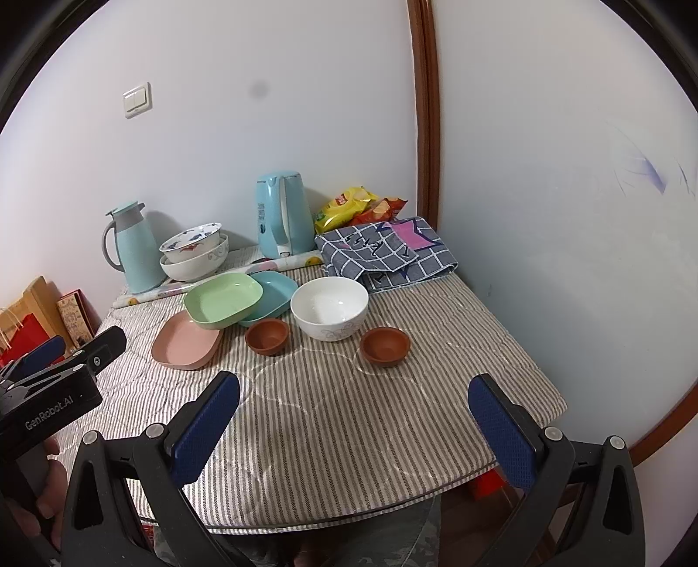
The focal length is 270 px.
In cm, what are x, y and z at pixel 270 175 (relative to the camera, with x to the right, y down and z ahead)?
(-20.0, -29.1, 57.0)

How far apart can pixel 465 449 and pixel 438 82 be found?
0.830 meters

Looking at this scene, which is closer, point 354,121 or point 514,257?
point 514,257

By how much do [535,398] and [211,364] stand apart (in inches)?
19.80

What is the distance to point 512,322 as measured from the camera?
1.804ft

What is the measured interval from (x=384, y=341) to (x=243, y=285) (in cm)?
28.9

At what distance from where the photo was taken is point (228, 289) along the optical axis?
49.1 centimetres

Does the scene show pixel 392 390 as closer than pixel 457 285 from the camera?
Yes

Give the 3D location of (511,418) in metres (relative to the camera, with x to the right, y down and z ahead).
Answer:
(0.053, 0.041, 0.073)

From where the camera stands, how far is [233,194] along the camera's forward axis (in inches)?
25.33

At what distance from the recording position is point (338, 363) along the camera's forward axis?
38.6 centimetres

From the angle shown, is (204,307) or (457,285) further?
(457,285)

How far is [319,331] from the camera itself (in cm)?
37.7

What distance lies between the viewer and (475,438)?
0.910 feet

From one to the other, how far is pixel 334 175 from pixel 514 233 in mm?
491

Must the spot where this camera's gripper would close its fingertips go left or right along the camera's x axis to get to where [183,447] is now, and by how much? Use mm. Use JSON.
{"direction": "left", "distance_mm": 54}

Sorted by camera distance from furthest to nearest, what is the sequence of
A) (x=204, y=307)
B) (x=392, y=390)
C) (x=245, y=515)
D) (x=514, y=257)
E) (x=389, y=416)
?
(x=514, y=257) > (x=204, y=307) > (x=392, y=390) > (x=389, y=416) > (x=245, y=515)

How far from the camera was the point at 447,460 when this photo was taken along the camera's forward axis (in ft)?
0.857

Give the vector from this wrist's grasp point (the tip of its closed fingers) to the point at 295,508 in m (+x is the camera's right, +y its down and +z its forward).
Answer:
(-0.066, 0.193, 0.092)

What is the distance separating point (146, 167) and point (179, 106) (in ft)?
0.628

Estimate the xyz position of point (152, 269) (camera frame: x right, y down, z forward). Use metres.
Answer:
(-0.536, -0.074, 0.562)

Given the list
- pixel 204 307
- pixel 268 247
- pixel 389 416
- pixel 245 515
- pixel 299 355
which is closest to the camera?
pixel 245 515

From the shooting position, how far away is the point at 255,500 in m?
0.224

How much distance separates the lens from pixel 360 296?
1.424 ft

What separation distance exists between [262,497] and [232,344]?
0.868ft

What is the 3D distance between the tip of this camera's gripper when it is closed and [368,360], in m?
0.241

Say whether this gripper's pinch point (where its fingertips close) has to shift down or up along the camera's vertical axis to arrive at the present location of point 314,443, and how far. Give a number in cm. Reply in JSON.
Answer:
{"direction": "down", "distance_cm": 13.9}
